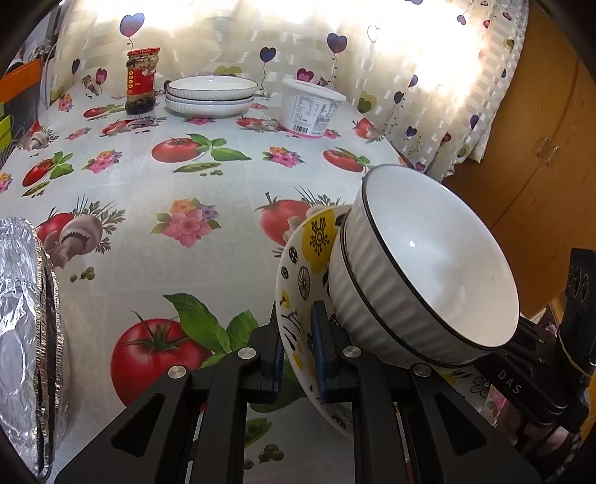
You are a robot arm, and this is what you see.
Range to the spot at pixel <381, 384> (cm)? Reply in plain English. About 6.1 cm from the camera.
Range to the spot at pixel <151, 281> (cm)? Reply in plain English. About 13.6 cm from the camera.
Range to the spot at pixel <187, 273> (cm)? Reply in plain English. About 14.9 cm from the camera.
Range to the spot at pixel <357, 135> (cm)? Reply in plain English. About 42.6 cm from the camera.
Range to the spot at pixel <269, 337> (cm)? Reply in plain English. About 8.9 cm from the camera.
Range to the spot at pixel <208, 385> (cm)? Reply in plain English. About 6.5 cm from the camera.
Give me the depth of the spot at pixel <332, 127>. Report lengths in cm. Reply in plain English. I'd estimate 44.1 cm.
